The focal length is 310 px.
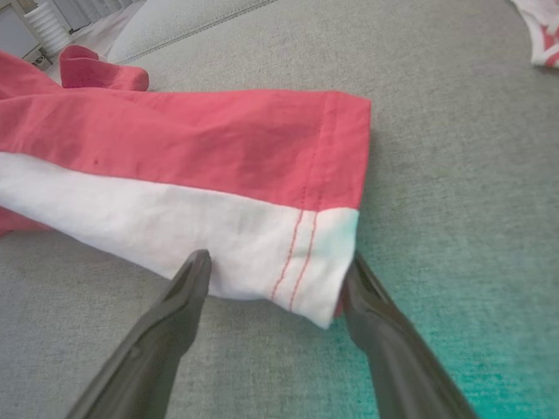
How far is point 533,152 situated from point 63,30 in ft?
12.71

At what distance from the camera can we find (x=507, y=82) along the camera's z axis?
5.20 inches

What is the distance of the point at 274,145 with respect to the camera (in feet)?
0.40

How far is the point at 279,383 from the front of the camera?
9.2 centimetres

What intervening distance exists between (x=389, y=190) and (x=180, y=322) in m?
0.09

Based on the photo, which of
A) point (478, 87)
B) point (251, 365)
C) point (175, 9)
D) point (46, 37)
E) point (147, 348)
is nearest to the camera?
point (147, 348)

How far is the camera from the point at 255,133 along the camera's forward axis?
122 millimetres

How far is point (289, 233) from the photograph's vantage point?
4.02 inches

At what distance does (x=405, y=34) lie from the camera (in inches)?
6.97

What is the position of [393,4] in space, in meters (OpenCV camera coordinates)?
(0.072, -0.129, 0.206)

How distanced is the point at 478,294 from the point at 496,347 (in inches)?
0.58

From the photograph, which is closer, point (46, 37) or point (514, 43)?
point (514, 43)

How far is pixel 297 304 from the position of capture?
9.2 cm

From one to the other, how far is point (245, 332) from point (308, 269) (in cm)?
3.2

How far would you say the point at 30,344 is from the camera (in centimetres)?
12.9

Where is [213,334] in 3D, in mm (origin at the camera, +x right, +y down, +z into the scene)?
(-23, 44, 106)

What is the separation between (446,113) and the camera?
0.13 m

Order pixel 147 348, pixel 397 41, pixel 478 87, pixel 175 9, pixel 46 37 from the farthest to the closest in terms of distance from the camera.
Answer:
1. pixel 46 37
2. pixel 175 9
3. pixel 397 41
4. pixel 478 87
5. pixel 147 348

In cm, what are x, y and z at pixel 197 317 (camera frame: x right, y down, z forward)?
(-2.4, 3.1, 8.7)

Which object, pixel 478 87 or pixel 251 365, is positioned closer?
pixel 251 365

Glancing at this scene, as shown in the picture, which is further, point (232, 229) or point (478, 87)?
point (478, 87)

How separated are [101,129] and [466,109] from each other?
0.15 metres

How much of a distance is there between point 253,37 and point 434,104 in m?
0.17
